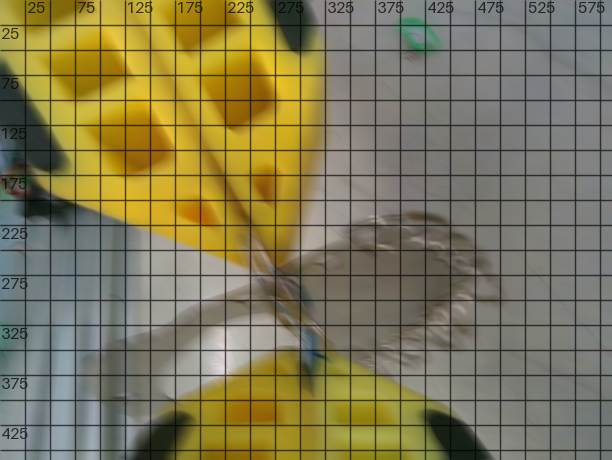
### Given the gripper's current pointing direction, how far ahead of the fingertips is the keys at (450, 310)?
About 4.2 inches.

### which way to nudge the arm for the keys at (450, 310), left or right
Right.

